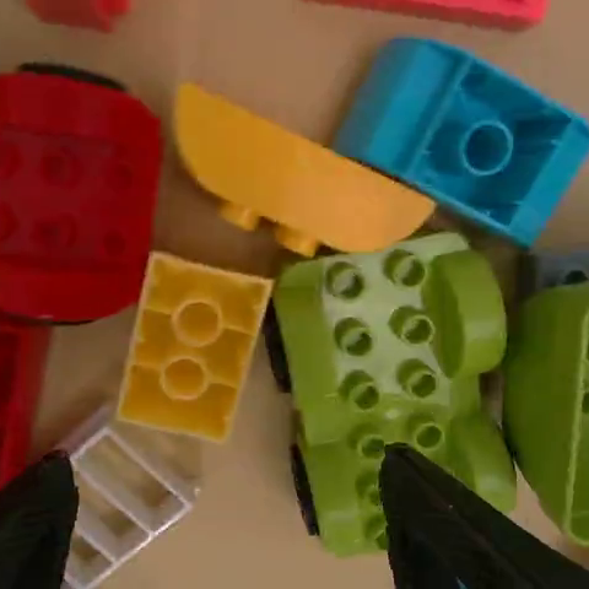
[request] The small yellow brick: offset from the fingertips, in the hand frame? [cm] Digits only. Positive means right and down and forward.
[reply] -0.9, -0.5, 3.9
